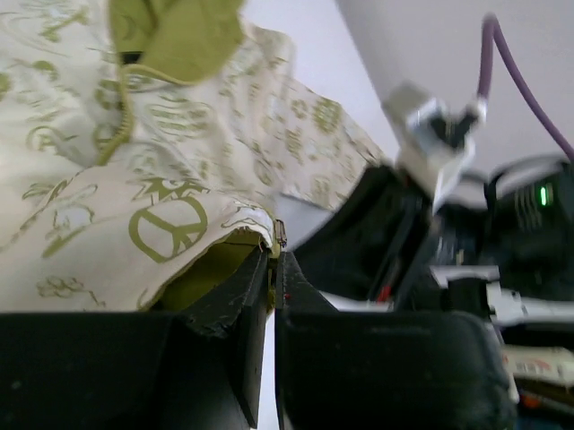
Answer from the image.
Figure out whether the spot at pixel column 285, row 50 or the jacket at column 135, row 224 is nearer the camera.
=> the jacket at column 135, row 224
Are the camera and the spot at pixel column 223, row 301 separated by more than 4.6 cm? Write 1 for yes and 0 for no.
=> 1
